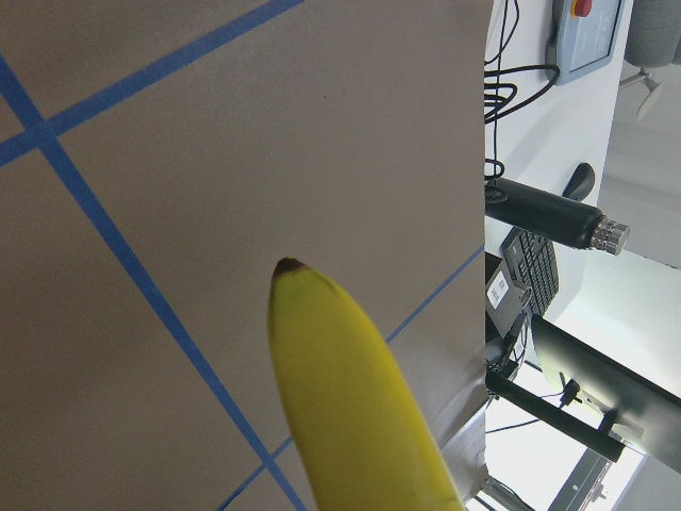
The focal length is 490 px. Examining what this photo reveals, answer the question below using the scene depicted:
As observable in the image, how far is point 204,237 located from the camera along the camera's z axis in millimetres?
352

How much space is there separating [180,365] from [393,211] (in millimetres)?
251

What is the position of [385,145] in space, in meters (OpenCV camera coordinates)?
(0.041, -0.103, 0.453)

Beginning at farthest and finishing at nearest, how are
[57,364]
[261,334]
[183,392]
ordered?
[261,334] > [183,392] > [57,364]

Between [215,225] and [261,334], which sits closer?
[215,225]

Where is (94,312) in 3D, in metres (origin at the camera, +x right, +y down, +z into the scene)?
(-0.157, 0.035, 0.314)

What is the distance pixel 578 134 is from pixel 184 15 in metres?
0.97

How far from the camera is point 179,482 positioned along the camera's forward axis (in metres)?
0.43

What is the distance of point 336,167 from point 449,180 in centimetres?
18.5

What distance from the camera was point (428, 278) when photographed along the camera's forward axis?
0.61 meters

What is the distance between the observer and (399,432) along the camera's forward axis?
14.6 centimetres

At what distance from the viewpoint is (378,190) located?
47.0 centimetres

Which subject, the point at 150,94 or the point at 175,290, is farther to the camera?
the point at 175,290

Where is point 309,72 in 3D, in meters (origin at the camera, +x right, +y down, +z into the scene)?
(-0.023, -0.135, 0.360)

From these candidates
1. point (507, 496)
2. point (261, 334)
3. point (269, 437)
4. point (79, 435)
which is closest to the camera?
point (79, 435)

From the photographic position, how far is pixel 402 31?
1.348ft

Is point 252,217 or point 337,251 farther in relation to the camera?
point 337,251

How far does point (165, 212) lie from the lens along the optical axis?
0.32 m

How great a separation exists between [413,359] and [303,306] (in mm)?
531

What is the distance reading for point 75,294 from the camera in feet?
0.99

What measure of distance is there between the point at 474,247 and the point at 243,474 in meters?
0.40

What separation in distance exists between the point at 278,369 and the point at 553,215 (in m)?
0.71

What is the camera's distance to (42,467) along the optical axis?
331 millimetres
